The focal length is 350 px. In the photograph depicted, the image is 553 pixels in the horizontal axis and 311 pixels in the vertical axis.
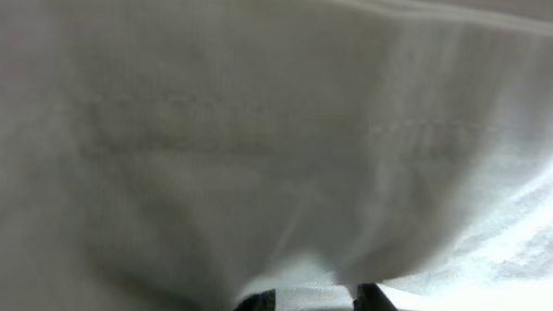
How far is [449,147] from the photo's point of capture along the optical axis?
9.4 cm

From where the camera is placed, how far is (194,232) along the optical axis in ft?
0.306

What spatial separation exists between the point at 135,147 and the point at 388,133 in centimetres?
6.1

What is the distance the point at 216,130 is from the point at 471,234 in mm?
87

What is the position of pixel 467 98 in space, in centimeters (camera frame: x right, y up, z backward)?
(5.0, 1.5, -8.8)

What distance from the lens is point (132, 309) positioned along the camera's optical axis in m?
0.103

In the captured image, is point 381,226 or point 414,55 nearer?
point 414,55

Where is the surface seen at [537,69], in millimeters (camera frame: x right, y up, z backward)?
(67, 22, -86)

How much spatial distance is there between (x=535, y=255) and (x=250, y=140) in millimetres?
111

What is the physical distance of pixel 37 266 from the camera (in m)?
0.092

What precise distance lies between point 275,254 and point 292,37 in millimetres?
59

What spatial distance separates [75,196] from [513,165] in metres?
0.118

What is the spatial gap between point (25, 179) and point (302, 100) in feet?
0.207

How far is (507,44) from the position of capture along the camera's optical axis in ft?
0.269

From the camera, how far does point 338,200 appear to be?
0.096m

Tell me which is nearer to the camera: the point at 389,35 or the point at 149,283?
the point at 389,35

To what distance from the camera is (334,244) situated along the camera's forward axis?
0.102 meters

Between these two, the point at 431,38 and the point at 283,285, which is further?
the point at 283,285

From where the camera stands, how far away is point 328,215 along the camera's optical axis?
0.322 feet

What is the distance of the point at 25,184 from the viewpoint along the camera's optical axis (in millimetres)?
82

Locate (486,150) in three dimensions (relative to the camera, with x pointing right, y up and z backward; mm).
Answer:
(60, 2, -96)
